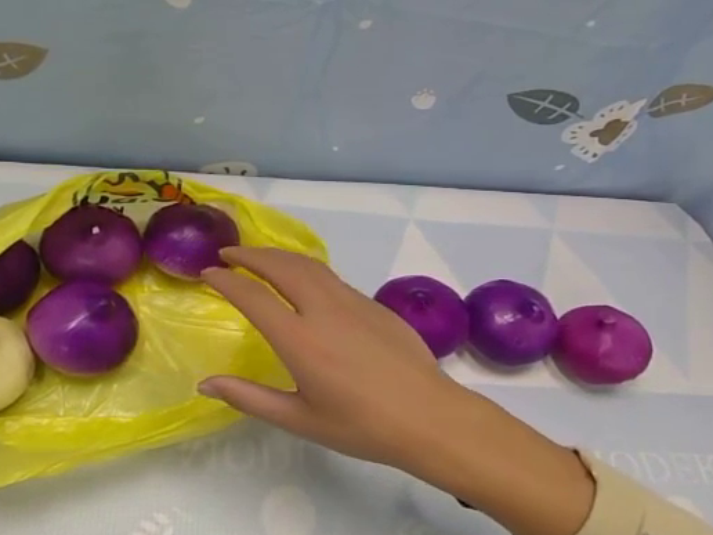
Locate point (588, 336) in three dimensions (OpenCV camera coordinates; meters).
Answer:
(0.188, 0.061, 0.583)

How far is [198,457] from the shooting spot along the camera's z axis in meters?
0.470

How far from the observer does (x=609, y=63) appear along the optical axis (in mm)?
574

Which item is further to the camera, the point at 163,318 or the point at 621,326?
the point at 621,326

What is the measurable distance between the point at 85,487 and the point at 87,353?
0.321 feet

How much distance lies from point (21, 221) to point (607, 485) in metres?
0.362

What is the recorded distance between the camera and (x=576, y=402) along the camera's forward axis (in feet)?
1.939

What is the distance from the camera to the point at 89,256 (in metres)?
0.482

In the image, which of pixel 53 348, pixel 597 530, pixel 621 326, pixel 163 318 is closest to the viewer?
pixel 597 530

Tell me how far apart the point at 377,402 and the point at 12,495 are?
0.841ft

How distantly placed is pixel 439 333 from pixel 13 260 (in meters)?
0.338

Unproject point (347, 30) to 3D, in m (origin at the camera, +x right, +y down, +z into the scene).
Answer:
(-0.006, -0.208, 0.507)

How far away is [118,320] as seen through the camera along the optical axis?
0.456m

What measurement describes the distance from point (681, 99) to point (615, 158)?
0.274 ft

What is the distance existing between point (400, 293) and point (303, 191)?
17.9 centimetres

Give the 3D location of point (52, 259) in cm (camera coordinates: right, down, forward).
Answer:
(-23.7, -0.5, 48.3)

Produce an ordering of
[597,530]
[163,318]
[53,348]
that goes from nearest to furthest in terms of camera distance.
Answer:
[597,530] < [53,348] < [163,318]

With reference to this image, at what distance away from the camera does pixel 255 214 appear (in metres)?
0.477

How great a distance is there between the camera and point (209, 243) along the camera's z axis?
0.512 meters

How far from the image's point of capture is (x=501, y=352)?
562 mm

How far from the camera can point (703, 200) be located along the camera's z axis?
2.522ft

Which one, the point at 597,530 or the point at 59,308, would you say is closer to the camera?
the point at 597,530
